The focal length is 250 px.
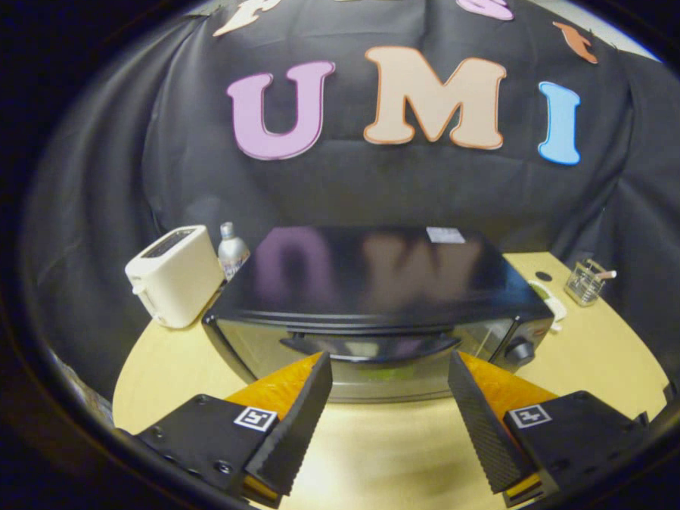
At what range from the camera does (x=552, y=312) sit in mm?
163

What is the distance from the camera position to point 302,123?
1.740 feet

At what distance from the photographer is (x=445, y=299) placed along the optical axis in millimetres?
200

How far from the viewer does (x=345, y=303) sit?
0.206 m

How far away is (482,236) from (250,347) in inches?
13.45

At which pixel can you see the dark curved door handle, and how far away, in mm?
(370, 346), 176 mm

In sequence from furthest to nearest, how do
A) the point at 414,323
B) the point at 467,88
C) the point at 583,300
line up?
the point at 467,88, the point at 583,300, the point at 414,323

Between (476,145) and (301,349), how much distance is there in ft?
2.055

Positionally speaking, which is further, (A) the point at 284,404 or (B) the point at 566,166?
(B) the point at 566,166

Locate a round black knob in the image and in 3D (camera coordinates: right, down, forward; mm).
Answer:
(520, 351), at (167, 109, 174)

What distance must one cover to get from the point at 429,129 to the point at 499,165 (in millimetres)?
219

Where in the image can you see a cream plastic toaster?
(173,275)

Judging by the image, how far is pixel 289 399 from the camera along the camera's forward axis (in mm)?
88

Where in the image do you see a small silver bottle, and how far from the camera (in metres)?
(231, 250), 0.441 metres

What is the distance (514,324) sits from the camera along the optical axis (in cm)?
16.7

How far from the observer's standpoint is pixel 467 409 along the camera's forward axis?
8.2cm

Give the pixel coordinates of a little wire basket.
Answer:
(585, 281)

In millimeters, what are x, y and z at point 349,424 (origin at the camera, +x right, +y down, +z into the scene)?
(-3, 251, 250)

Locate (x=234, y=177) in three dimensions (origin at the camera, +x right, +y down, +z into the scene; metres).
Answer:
(-0.306, -0.243, 0.624)

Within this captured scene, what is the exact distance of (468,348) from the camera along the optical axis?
18.5cm

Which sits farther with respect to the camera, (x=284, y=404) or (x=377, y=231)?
(x=377, y=231)

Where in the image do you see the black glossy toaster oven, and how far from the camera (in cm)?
[374, 279], 23.7 cm

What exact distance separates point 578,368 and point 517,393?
0.398 metres
